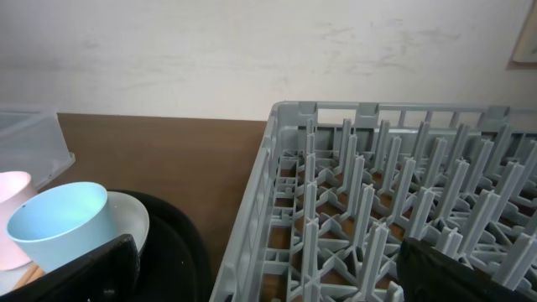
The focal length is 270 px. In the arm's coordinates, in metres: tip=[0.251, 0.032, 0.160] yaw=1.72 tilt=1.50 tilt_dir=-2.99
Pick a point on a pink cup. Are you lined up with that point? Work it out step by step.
Pink cup: pixel (18, 190)
Where the gripper would land if lowered straight down: below the image
Offset right in the image ≈ -0.268 m
Offset up in the image ≈ 0.162 m
Image right, in the arm's axes = (cos(yaw), sin(yaw)) = (cos(1.72), sin(1.72)) = (-0.149, 0.989)
Image up, in the arm's axes = (-sin(yaw), cos(yaw)) = (-0.989, -0.149)
Move = offset right × image right + offset up × image up = -0.268 × (-0.149, 0.989) + 0.162 × (-0.989, -0.149) = (-0.120, -0.289) m
Goal = tip + move = (0.251, 0.032) + (-0.120, -0.289) = (0.131, -0.257) m
Distance to move = √((-0.120)² + (-0.289)²) = 0.313 m
Lined up (within 0.02 m)? 0.313 ≥ 0.02, so no
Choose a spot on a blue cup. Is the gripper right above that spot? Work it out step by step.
Blue cup: pixel (62, 225)
Where the gripper would land if lowered straight down: below the image
Offset right in the image ≈ -0.206 m
Offset up in the image ≈ 0.130 m
Image right, in the arm's axes = (cos(yaw), sin(yaw)) = (cos(1.72), sin(1.72)) = (-0.149, 0.989)
Image up, in the arm's axes = (-sin(yaw), cos(yaw)) = (-0.989, -0.149)
Move = offset right × image right + offset up × image up = -0.206 × (-0.149, 0.989) + 0.130 × (-0.989, -0.149) = (-0.098, -0.223) m
Goal = tip + move = (0.251, 0.032) + (-0.098, -0.223) = (0.153, -0.191) m
Distance to move = √((-0.098)² + (-0.223)²) = 0.244 m
Lined up (within 0.02 m)? 0.244 ≥ 0.02, so no
